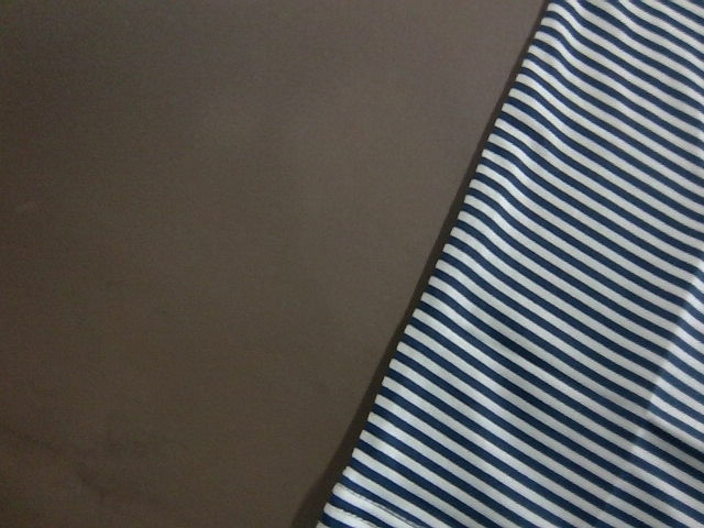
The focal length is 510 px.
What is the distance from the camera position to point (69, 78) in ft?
0.627

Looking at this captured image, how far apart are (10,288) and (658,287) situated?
0.233 metres

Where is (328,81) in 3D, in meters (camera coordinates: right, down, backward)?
(-0.009, -0.069, -0.190)

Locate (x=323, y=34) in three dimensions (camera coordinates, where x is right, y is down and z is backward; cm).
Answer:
(-1.1, -8.7, -19.2)

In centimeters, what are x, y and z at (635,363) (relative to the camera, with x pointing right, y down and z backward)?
(10.0, 3.4, -18.1)

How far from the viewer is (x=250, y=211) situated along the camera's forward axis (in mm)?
184

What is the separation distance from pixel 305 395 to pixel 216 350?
1.37 inches

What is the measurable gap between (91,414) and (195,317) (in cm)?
4.8

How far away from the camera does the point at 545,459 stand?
17.5cm

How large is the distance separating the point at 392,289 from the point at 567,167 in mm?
79

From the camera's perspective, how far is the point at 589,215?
0.610 ft

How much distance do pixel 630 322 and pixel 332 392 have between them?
0.109 meters

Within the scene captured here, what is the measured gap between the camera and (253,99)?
0.621 feet

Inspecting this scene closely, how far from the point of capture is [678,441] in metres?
0.177

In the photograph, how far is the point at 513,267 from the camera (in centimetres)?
18.2

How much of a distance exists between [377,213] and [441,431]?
0.079m

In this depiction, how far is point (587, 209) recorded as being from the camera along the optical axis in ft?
0.611

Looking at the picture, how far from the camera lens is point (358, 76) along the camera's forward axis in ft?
0.624
